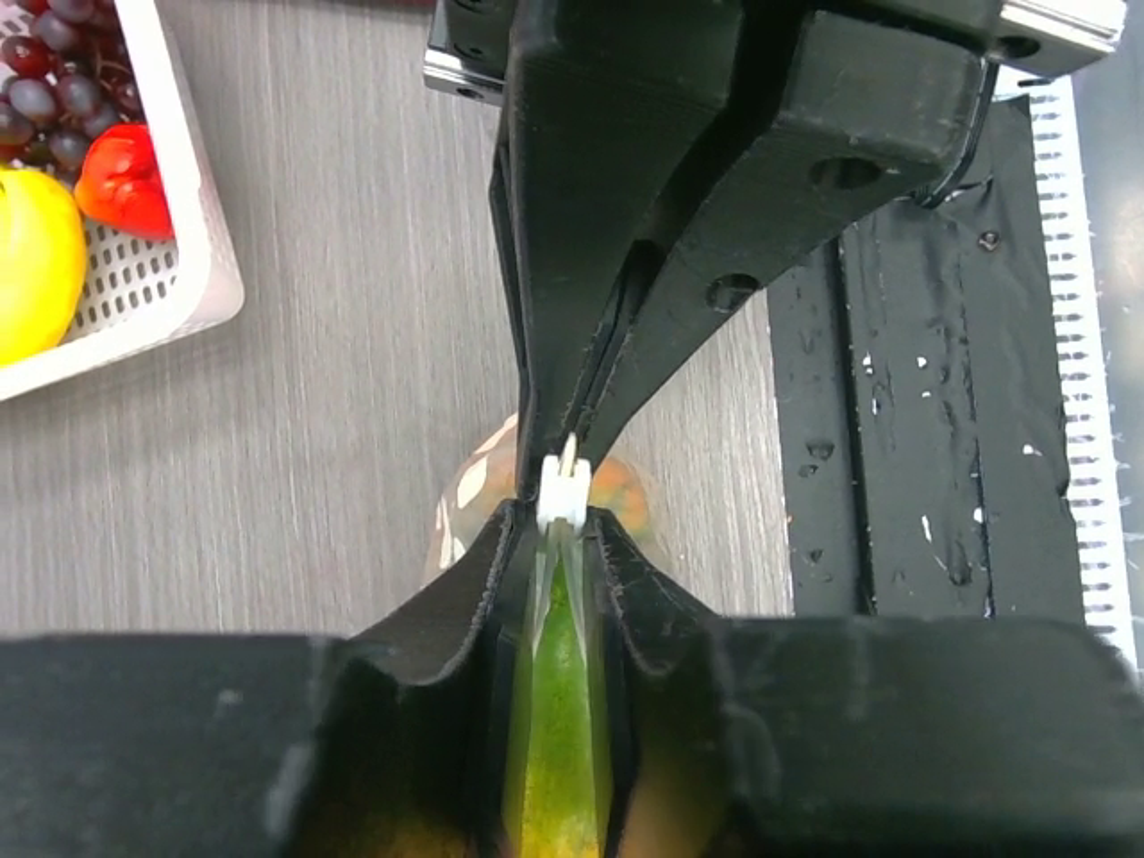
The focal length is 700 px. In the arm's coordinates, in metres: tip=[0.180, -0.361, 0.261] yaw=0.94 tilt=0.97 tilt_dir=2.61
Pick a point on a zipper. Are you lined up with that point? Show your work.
Zipper: at (563, 490)
Where the gripper would land if it went straight down: (557, 518)
Error right in the picture ~ 0.002 m
Error up in the picture ~ 0.006 m
Picture right, in the arm's axes = (cos(yaw), sin(yaw)) = (cos(0.94), sin(0.94)) = (0.590, 0.808)
Picture up, in the arm's axes = (-sin(yaw), cos(yaw)) = (-0.808, 0.590)
Move = error right * picture right + error up * picture up = 0.002 * (0.590, 0.808) + 0.006 * (-0.808, 0.590) = (-0.004, 0.005) m
New position = tip + move = (0.180, -0.361) + (-0.004, 0.005) = (0.176, -0.356) m
Distance to move = sqrt((-0.004)**2 + 0.005**2) = 0.006 m
Lined up (within 0.02 m)? 0.006 < 0.02, so yes
